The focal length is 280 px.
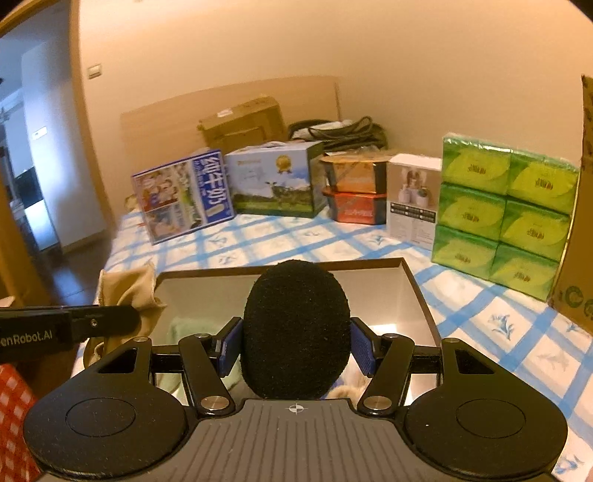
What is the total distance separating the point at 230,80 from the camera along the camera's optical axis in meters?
1.338

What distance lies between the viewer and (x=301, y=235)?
2.254ft

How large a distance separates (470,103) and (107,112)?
1790 millimetres

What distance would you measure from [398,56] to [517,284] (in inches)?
47.04

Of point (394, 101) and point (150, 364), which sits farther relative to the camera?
point (394, 101)

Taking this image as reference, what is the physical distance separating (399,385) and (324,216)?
73.1cm

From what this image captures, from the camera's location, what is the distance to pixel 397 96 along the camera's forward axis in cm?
115.2

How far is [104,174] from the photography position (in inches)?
50.45

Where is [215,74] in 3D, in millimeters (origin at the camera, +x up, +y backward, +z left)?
(1038, -1291, 466)

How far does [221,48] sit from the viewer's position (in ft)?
4.035

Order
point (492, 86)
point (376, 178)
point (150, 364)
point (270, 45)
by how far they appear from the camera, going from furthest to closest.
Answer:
point (270, 45) → point (492, 86) → point (376, 178) → point (150, 364)

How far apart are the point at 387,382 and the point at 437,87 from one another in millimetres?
1273

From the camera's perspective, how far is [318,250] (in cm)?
61.5

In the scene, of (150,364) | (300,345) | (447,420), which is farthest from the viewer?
(300,345)

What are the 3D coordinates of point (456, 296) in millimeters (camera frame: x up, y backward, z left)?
(-70, -416, -274)

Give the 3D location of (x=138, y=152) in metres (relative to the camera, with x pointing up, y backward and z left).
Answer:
(0.569, -1.266, 0.866)

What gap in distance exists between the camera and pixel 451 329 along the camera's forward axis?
1.174 feet

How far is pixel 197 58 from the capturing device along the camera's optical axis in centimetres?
120.9

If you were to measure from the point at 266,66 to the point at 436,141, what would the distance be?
3.517 ft

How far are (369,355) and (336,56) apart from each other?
1865mm

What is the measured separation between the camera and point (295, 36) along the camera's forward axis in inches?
52.80

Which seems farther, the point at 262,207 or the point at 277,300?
the point at 262,207

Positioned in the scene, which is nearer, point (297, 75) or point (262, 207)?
point (262, 207)
